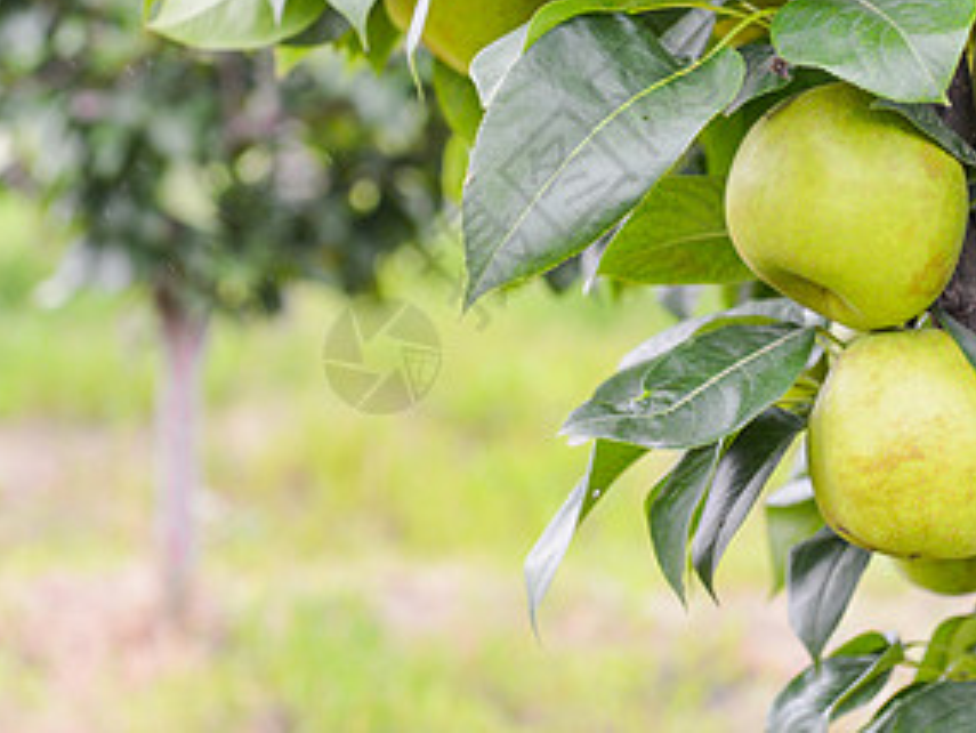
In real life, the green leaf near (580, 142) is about 11.3 cm long.
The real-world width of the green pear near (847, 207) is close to 8.4 cm.
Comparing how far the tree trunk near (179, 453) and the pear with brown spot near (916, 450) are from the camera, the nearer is the pear with brown spot.
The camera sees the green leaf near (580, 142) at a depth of 68.5 cm.
